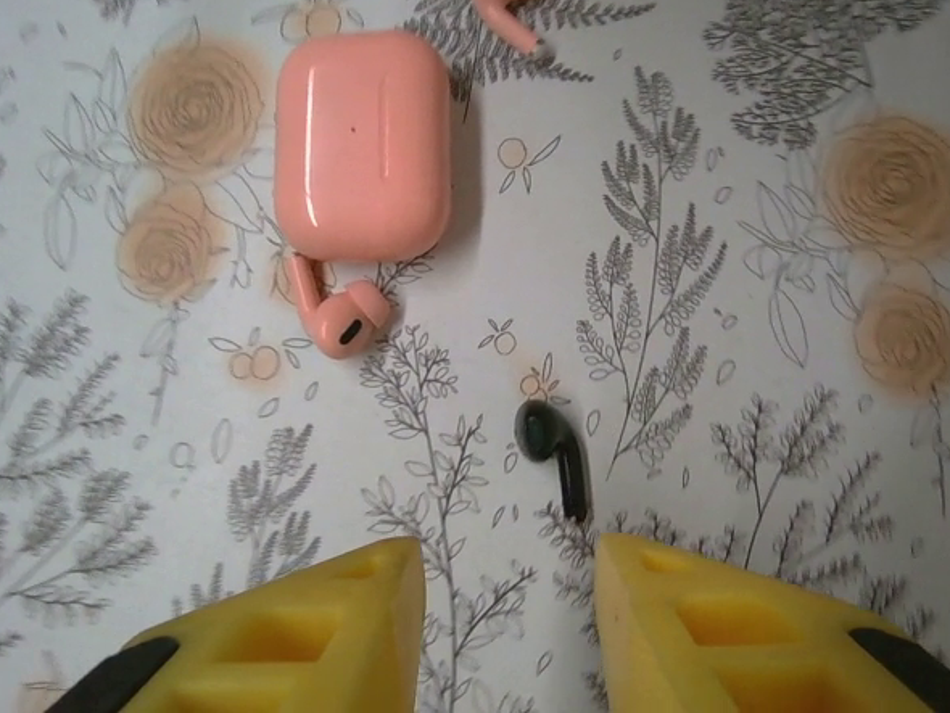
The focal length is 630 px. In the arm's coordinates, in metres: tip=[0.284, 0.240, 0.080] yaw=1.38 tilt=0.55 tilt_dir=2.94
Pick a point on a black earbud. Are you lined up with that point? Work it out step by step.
Black earbud: at (546, 435)
Going straight down, the gripper lands at: (505, 496)
Gap right in the picture ~ 0.010 m
Gap up in the picture ~ 0.016 m
Picture right, in the arm's axes = (cos(yaw), sin(yaw)) = (cos(1.38), sin(1.38)) = (0.190, 0.982)
Picture up, in the arm's axes = (-sin(yaw), cos(yaw)) = (-0.982, 0.190)
Move = gap right * picture right + gap up * picture up = 0.010 * (0.190, 0.982) + 0.016 * (-0.982, 0.190) = (-0.014, 0.013) m
Goal = tip + move = (0.284, 0.240) + (-0.014, 0.013) = (0.270, 0.253) m
Length of the move = sqrt((-0.014)**2 + 0.013**2) = 0.019 m
Lined up (within 0.02 m)? 0.019 < 0.02, so yes
